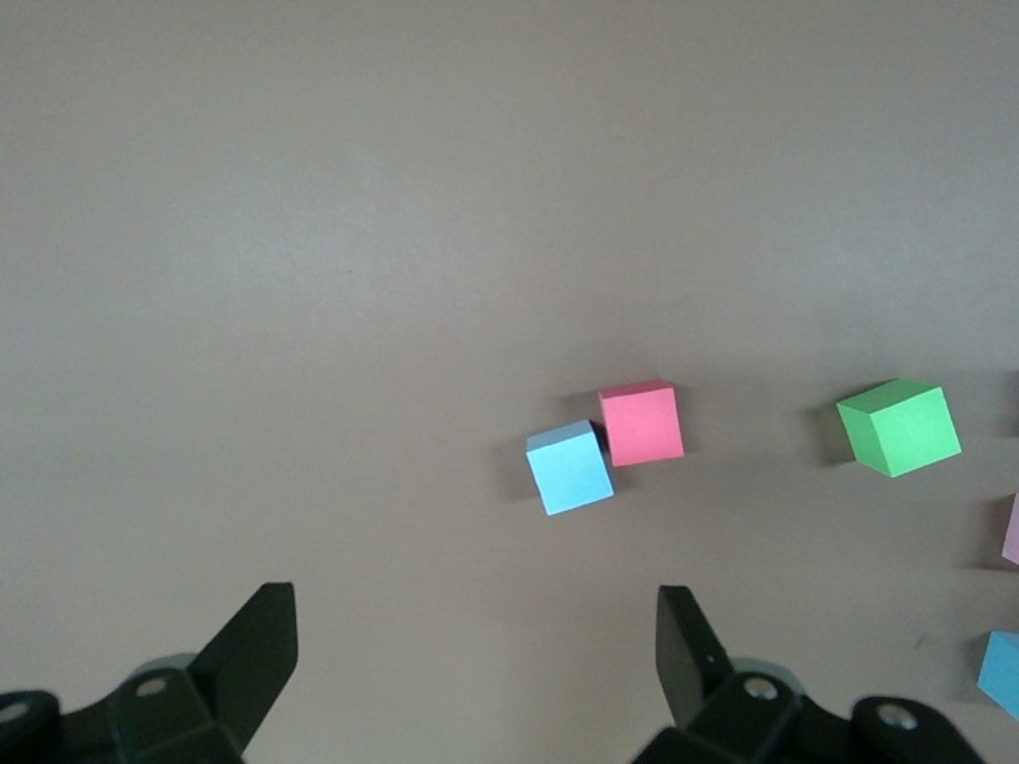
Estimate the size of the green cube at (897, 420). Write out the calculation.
Physical span ≈ 8.0 cm
Endpoints: (884, 383), (915, 469)
Span in the image = √((915 − 884)² + (469 − 383)²) = 91 px
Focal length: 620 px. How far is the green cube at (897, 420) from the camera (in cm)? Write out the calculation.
Distance = focal length × physical span ÷ span in the image = 620 × 8.0 ÷ 91 = 54.5 cm
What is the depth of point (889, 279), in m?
0.555
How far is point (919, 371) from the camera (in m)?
0.564
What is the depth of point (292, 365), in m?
0.585
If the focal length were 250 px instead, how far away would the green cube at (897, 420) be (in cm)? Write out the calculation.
Distance = focal length × physical span ÷ span in the image = 250 × 8.0 ÷ 91 = 22.0 cm
